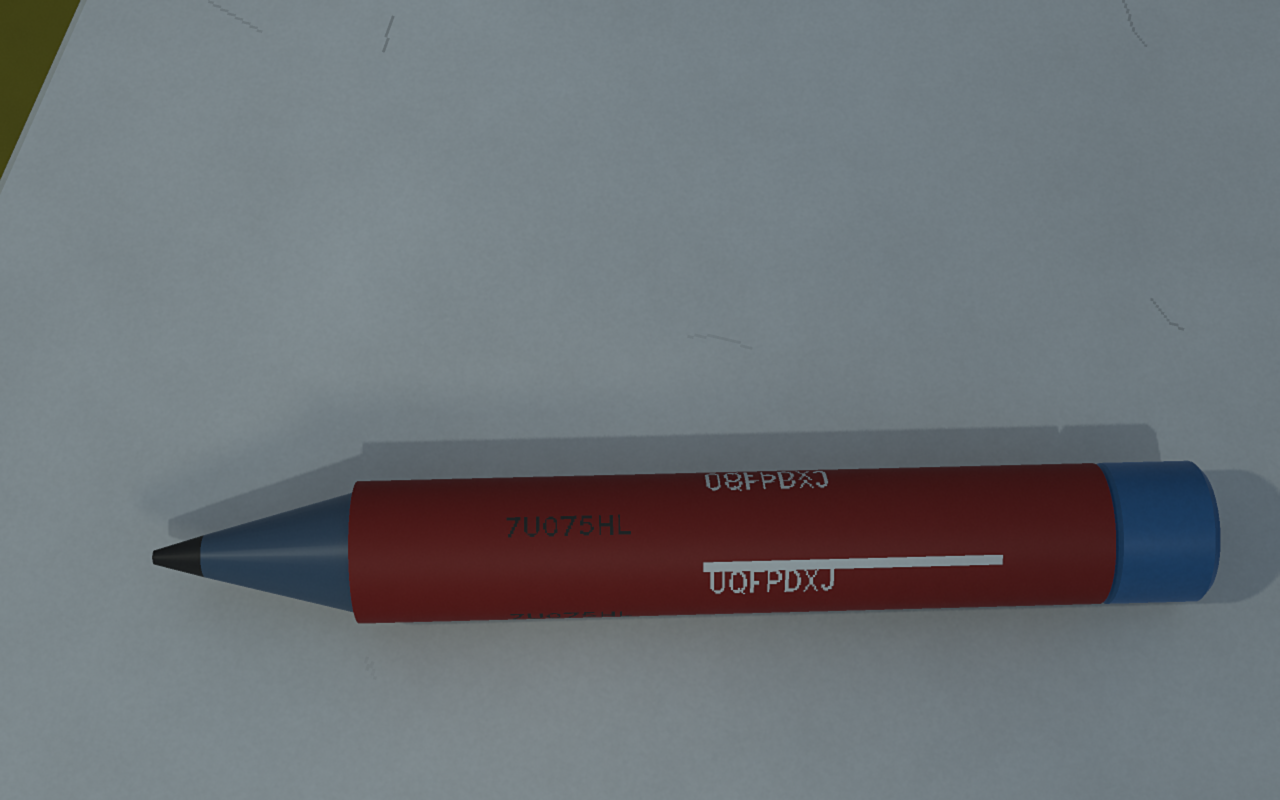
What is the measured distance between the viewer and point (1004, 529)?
0.214 meters

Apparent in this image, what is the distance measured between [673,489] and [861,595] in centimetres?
2.7

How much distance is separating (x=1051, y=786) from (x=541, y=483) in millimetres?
77

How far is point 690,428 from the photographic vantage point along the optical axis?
23.8cm

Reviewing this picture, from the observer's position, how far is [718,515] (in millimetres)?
214

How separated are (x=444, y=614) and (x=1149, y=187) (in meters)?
0.122

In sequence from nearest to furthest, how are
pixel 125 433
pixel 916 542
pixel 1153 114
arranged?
pixel 916 542, pixel 125 433, pixel 1153 114

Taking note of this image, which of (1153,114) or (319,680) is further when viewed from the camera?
(1153,114)

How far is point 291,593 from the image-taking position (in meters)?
0.218

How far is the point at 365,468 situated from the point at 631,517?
4.3 centimetres

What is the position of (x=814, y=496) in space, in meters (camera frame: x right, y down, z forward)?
(0.022, 0.012, 0.216)

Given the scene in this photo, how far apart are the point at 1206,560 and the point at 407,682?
10.4 cm

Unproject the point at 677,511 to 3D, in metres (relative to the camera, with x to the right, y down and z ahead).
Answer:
(0.005, 0.014, 0.214)

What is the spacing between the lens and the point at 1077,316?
0.805 ft

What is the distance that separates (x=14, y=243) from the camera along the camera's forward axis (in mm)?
248

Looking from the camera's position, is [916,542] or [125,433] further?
[125,433]

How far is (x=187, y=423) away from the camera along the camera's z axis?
0.238 m

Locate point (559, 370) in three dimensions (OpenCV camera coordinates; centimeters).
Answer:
(-1.1, -0.4, 24.1)

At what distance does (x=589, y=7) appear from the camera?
26.4 centimetres

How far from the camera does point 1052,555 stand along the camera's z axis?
8.44 inches

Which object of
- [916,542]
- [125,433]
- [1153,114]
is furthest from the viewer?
[1153,114]

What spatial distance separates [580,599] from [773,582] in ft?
0.080
